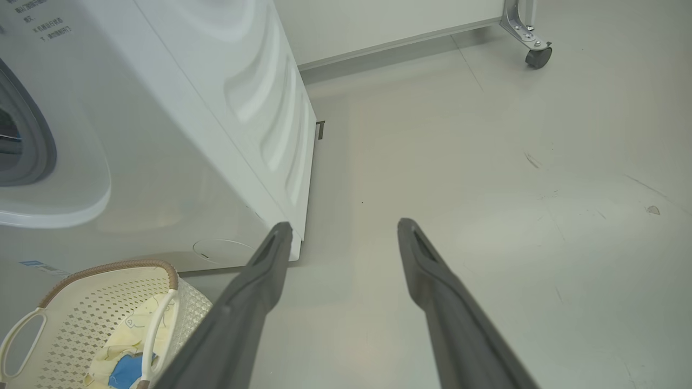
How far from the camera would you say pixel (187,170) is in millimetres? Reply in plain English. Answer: I'd estimate 283 mm.
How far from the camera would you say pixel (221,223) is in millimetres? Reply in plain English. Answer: I'd estimate 365 mm.
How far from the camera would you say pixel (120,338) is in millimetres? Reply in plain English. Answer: I'd estimate 444 mm.
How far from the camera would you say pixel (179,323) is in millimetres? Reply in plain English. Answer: I'd estimate 358 mm.
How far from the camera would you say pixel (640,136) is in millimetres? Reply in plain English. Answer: I'd estimate 478 mm.
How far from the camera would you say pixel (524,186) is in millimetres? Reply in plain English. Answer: I'd estimate 479 mm.
